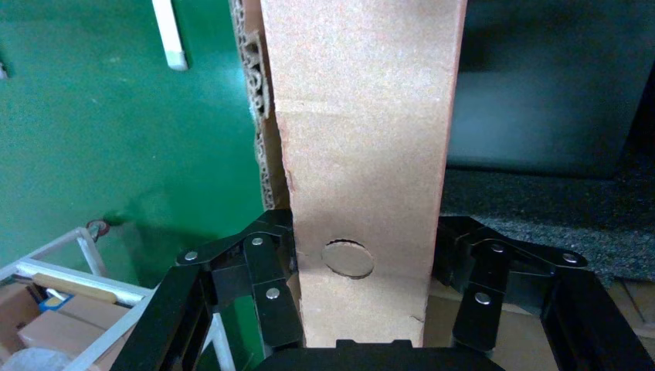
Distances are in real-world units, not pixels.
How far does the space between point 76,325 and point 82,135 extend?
813mm

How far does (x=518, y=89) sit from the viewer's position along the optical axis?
1.062ft

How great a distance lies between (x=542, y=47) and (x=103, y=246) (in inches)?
84.76

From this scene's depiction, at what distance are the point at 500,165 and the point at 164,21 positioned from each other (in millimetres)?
1092

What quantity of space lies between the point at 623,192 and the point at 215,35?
41.44 inches

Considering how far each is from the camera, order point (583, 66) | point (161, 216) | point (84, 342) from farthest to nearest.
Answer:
point (161, 216)
point (84, 342)
point (583, 66)

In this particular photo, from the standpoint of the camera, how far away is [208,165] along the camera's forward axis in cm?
129.7

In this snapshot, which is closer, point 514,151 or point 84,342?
point 514,151

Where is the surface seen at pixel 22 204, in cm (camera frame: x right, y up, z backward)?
(-176.4, -8.5, -191.8)

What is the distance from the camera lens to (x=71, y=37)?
1220 mm

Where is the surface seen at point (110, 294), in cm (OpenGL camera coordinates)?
(-77.2, -37.3, -117.9)

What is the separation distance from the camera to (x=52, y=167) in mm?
1647

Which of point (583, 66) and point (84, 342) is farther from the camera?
point (84, 342)

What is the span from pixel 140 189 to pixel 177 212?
20.1 centimetres

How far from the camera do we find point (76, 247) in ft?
5.567

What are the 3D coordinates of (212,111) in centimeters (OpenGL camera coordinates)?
(-40.3, 27.0, -116.1)

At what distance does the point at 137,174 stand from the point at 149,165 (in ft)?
0.342

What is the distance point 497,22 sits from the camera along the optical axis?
0.307 metres

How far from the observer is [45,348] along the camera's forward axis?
1049 mm

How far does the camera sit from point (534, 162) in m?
0.344

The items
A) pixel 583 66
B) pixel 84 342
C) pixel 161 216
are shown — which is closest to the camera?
pixel 583 66

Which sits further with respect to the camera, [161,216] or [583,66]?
[161,216]

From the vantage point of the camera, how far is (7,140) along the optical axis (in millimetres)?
1668
